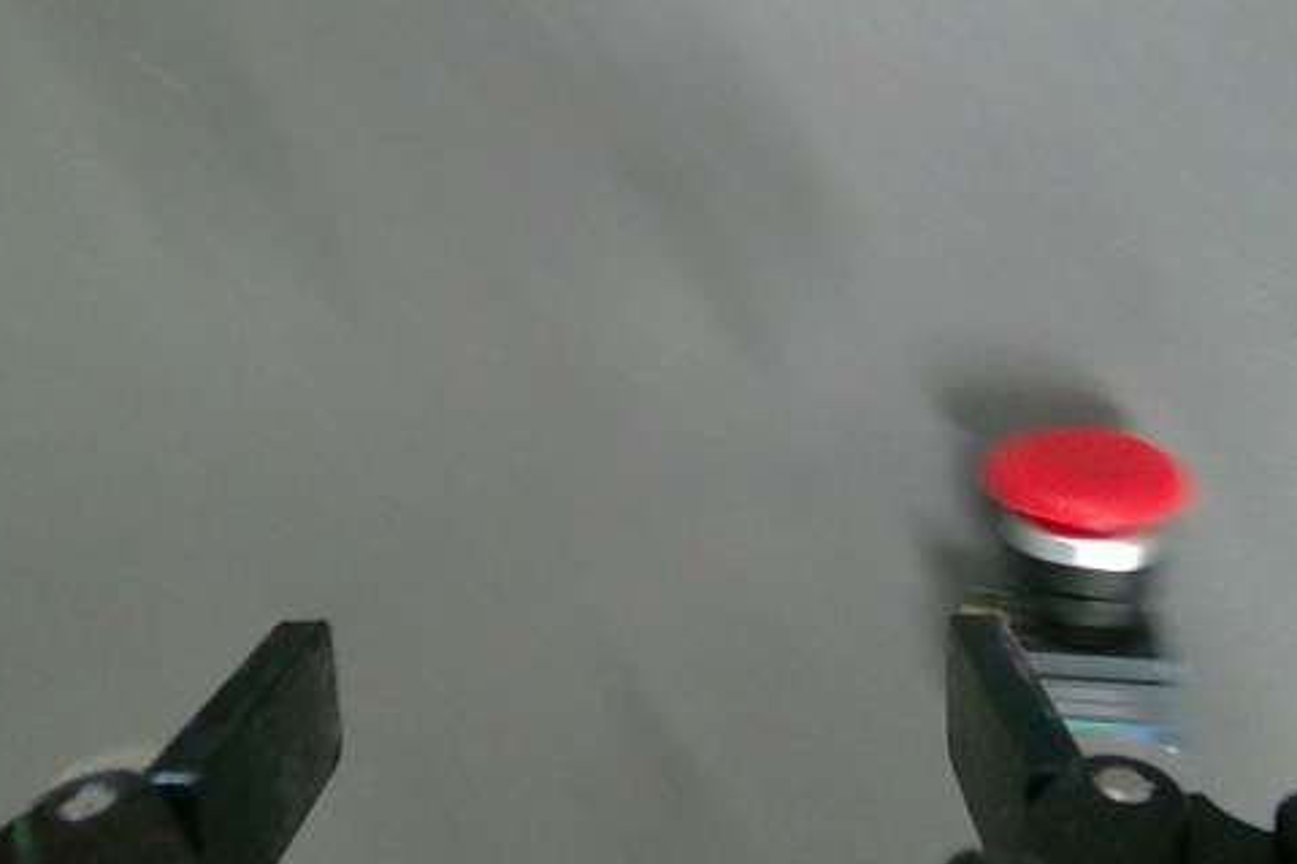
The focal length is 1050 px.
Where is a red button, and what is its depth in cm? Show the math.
Position in the image: (1081, 499)
Opposite edges: (981, 482), (1190, 482)
Size in pixels = 1190 - 981 = 209 px
Real size ~ 4.2 cm
Depth = focal length * real size / size in pixels = 1050 * 4.2 / 209 = 21.1 cm
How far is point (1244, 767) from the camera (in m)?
0.240
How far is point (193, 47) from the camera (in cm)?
26.5
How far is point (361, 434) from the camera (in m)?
0.275
